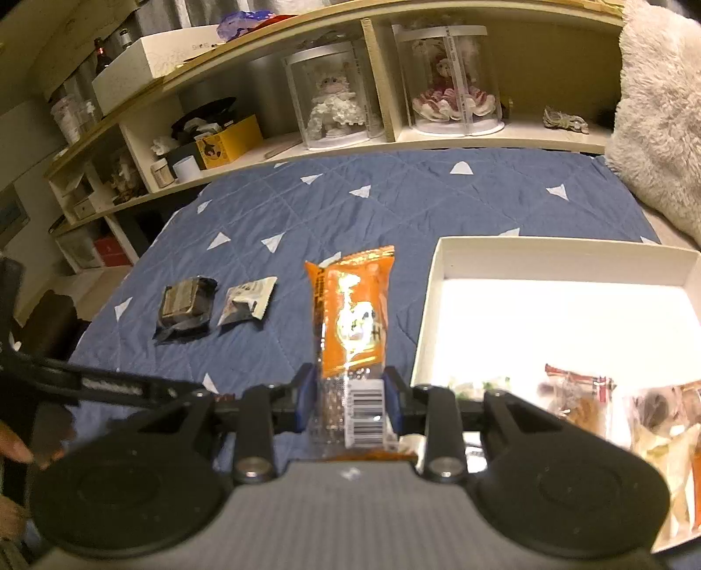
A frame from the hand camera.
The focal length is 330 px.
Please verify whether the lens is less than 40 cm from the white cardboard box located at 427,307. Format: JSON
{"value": true}
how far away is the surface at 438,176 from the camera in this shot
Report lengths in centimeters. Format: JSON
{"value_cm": 46.3}
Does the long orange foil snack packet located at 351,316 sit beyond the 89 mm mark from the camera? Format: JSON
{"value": true}
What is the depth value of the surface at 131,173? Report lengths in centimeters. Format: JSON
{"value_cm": 84.3}
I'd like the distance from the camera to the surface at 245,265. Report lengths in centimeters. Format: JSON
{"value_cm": 41.3}
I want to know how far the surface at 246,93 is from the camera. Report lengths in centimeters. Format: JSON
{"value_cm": 81.8}
